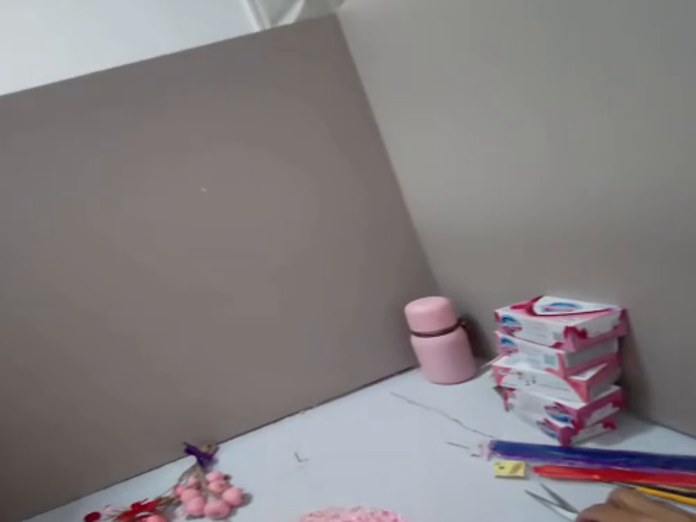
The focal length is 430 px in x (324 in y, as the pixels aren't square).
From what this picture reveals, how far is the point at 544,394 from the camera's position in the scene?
0.432m

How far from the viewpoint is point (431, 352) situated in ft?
2.017

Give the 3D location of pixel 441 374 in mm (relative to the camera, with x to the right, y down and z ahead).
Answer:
(140, 224, 617)

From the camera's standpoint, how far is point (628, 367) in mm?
423

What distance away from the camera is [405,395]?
24.12 inches

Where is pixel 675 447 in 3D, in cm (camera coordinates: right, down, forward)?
(31.5, 23.7, 39.2)

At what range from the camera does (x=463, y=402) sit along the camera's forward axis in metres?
0.560

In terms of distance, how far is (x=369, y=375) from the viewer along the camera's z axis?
2.253ft

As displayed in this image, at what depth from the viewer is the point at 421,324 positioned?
615 mm

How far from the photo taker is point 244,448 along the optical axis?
0.555 meters

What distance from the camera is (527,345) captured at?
0.442 meters

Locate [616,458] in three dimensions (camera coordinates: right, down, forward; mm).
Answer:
(263, 255, 391)

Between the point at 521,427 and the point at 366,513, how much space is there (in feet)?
0.732
